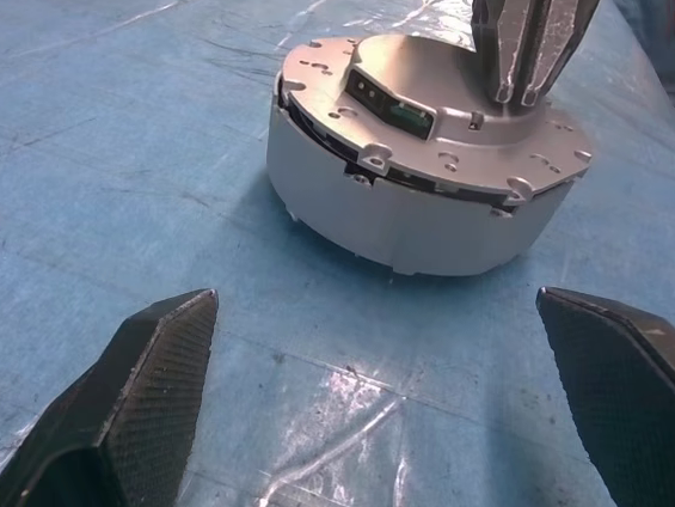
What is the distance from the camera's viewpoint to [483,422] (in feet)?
0.35

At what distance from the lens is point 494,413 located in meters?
0.11

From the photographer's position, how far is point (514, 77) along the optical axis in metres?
0.12

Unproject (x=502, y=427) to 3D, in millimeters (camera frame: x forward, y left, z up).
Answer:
(108, -38, -40)

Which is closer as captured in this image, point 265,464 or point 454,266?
point 265,464

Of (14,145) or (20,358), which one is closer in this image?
(20,358)

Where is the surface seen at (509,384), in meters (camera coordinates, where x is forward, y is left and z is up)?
(0.117, -0.043, -0.032)

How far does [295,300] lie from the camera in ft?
0.41

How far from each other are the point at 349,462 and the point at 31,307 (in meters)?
0.08

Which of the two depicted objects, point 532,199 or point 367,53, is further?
point 367,53

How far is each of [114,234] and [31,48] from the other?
12.8 centimetres

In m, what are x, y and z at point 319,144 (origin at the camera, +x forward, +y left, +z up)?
(0.115, 0.004, 0.026)

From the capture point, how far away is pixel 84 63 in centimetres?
19.7

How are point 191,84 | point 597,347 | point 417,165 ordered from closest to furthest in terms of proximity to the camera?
point 597,347 < point 417,165 < point 191,84

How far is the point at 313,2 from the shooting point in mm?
309

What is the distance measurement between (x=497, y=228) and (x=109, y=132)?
0.13 metres

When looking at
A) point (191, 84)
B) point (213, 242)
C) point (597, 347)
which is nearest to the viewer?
point (597, 347)

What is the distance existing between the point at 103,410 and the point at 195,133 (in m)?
0.13

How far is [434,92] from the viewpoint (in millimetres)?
123

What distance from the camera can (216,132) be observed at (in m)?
0.18

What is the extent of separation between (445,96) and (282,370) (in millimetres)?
80

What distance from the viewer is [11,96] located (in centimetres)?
17.0

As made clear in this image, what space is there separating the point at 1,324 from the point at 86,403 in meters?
0.06
